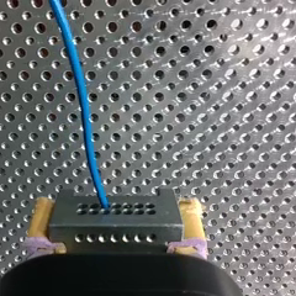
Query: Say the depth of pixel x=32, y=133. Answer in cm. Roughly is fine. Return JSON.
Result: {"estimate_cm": 35}
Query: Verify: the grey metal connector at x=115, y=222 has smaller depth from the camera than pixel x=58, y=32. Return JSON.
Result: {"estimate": true}
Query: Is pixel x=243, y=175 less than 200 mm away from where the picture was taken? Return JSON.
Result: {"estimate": false}
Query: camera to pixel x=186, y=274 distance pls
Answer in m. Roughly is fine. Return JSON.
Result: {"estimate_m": 0.08}
